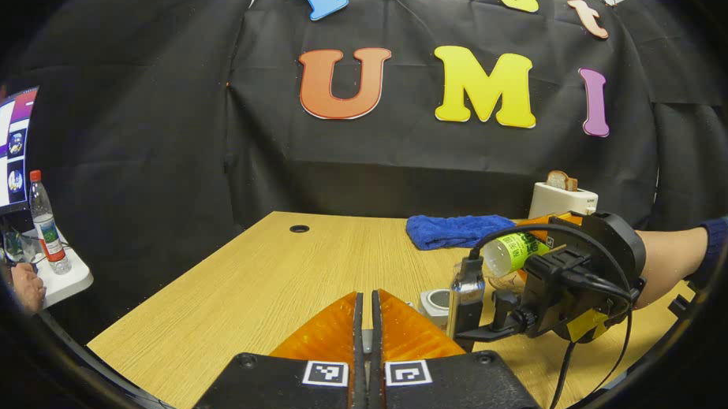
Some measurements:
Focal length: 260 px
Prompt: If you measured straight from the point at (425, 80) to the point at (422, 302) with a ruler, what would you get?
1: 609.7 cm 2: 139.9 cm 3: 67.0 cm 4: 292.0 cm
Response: 3

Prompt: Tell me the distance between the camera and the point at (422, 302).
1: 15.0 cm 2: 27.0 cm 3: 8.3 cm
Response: 2

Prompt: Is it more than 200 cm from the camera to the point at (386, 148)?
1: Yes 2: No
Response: 2

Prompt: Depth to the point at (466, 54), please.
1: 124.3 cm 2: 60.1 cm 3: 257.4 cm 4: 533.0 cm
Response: 2

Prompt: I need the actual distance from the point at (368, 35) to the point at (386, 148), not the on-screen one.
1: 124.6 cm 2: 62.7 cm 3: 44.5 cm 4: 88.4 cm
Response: 3

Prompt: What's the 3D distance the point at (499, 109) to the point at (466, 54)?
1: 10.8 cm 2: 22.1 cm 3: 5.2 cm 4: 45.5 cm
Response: 2

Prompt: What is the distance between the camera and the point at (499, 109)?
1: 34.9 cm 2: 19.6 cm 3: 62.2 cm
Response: 3

